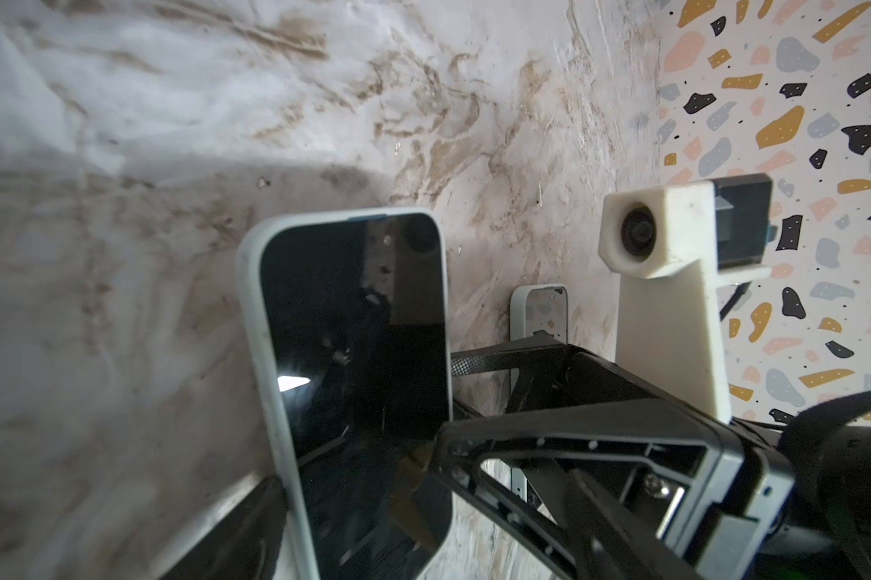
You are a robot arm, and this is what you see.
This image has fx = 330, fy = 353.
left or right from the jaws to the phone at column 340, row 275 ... Left
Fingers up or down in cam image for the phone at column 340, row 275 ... Up
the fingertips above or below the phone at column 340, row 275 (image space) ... Below
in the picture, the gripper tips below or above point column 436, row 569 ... Above
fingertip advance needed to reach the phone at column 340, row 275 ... 2.6 centimeters
